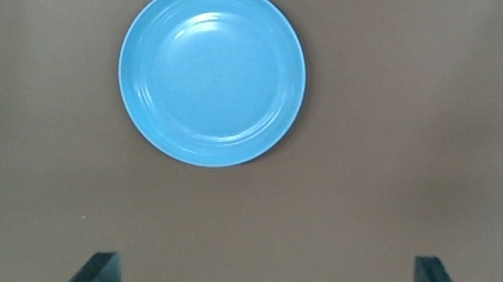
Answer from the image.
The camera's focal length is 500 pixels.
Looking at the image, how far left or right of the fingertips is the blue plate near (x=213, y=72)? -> left by 8.6cm
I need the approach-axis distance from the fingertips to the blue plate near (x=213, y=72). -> 39.3cm
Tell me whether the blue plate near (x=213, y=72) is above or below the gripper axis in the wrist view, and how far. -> up by 3.0cm
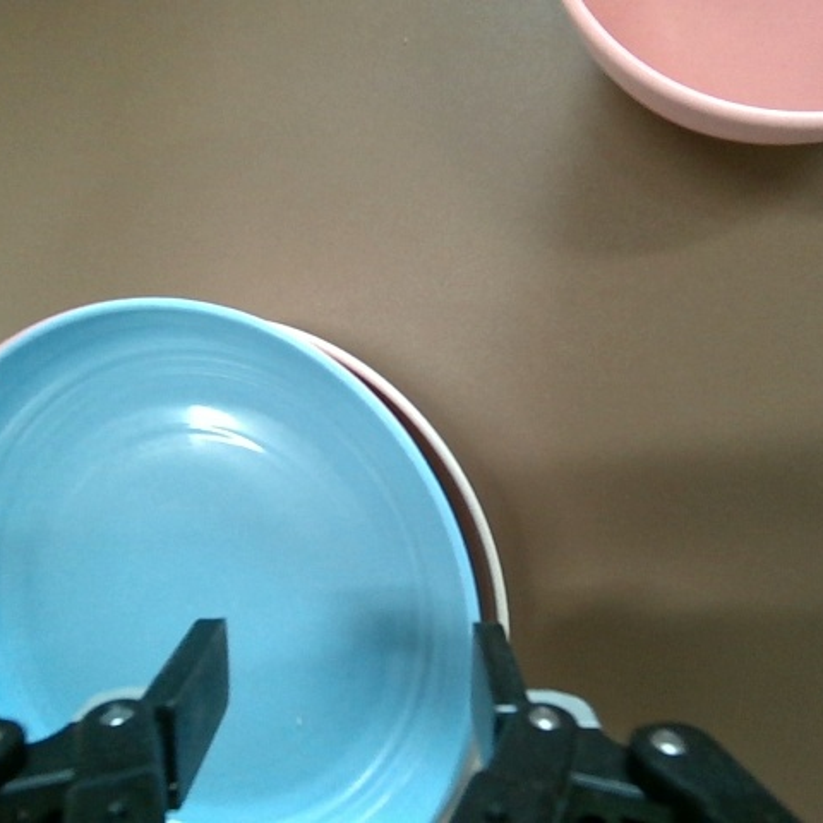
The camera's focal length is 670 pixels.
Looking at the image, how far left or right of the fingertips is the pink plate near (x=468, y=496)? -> right by 3.3cm
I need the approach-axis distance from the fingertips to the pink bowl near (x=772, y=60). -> 4.1cm
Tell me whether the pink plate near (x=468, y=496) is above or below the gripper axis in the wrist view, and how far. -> up by 2.9cm
